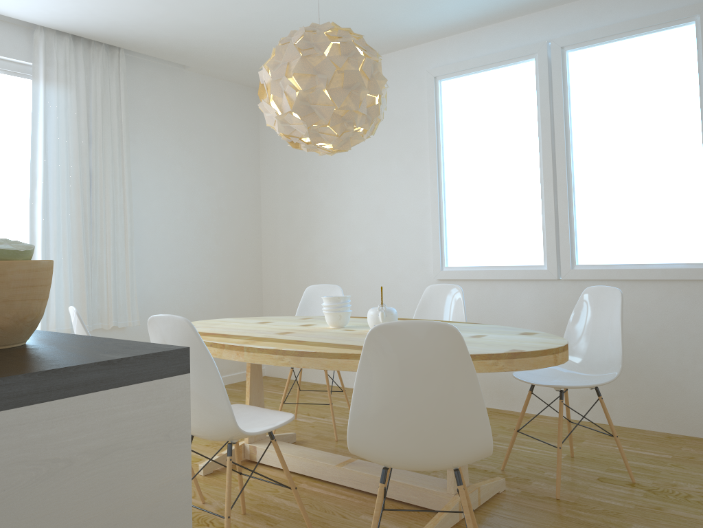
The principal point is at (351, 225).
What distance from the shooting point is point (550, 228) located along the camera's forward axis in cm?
398

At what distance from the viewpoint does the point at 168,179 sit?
496cm

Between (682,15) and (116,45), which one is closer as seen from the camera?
(682,15)

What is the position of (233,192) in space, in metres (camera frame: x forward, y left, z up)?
(5.49, 1.06, 0.30)

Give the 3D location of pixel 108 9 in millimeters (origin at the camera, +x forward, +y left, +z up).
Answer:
(3877, 1553, 1378)

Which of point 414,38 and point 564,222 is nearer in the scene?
point 564,222

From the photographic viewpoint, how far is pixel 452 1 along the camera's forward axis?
12.8ft

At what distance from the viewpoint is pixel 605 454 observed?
323 cm

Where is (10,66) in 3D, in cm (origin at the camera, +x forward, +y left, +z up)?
(409, 230, 107)

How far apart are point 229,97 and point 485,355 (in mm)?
4052

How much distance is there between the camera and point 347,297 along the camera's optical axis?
306 centimetres

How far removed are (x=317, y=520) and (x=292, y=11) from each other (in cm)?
302

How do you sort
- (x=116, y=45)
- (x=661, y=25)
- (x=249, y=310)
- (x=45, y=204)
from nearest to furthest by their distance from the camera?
(x=661, y=25)
(x=45, y=204)
(x=116, y=45)
(x=249, y=310)

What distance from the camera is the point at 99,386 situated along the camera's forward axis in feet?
2.70

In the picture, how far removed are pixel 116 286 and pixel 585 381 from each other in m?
3.26

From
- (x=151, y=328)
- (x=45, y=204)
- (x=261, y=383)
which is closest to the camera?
(x=151, y=328)

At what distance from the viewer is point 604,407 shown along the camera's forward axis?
2.87m

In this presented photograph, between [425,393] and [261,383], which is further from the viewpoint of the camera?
[261,383]

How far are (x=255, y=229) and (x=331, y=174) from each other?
0.98m

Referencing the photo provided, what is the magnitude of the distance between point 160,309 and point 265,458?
2.05m

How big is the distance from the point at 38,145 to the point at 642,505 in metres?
4.08

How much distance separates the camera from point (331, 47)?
274 centimetres

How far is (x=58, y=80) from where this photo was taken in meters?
4.21
